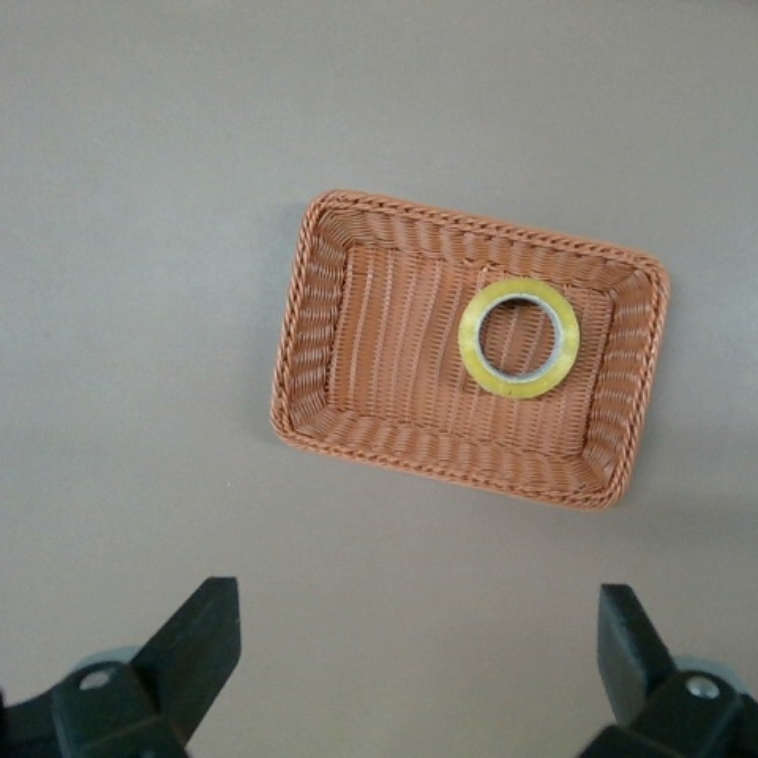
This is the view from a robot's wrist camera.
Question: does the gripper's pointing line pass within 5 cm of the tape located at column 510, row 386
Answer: No

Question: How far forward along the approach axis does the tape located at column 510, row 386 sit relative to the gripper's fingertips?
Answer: 41.3 cm

